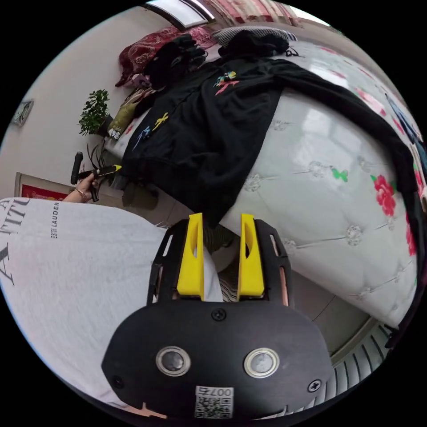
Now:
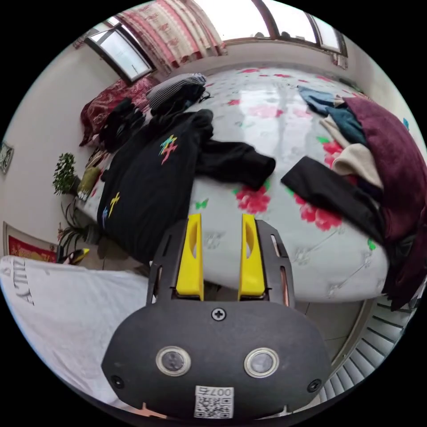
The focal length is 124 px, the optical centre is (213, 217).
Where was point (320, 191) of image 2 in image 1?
out of view
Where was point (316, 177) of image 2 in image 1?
out of view
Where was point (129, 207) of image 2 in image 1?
[200, 141]
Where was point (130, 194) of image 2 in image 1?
[203, 124]
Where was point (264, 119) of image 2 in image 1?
out of view
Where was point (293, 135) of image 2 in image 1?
out of view
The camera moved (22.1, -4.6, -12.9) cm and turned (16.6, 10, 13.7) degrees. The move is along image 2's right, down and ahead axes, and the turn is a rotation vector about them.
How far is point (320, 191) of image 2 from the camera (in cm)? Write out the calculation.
In image 1: out of view, so can't triangulate
Depth ≈ 23.2 cm
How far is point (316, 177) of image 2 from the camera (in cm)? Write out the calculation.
In image 1: out of view, so can't triangulate
Depth ≈ 24.9 cm
